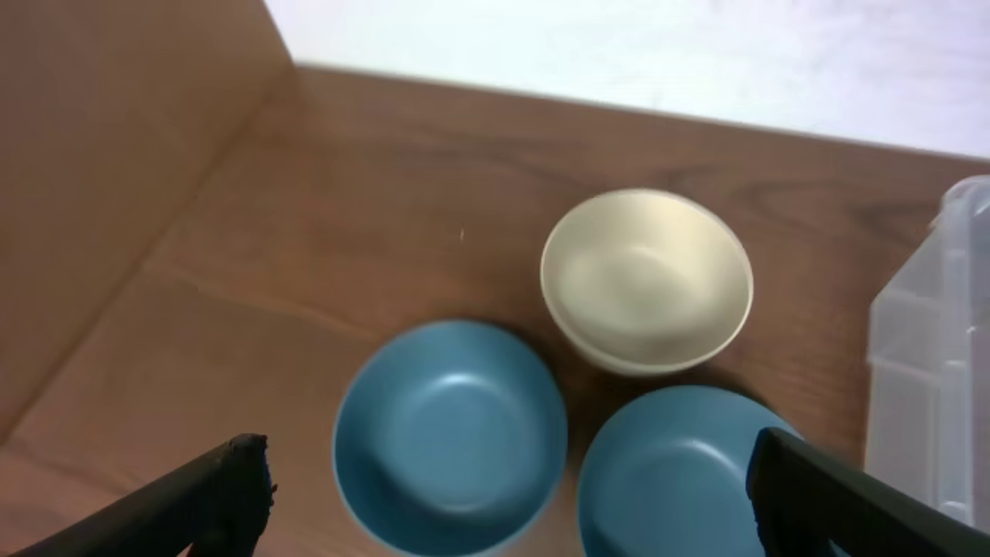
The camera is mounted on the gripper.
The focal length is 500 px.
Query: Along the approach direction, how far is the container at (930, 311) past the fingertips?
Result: 22.2 cm
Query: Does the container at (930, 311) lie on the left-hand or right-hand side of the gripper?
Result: right
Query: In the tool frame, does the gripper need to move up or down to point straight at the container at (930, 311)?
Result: down
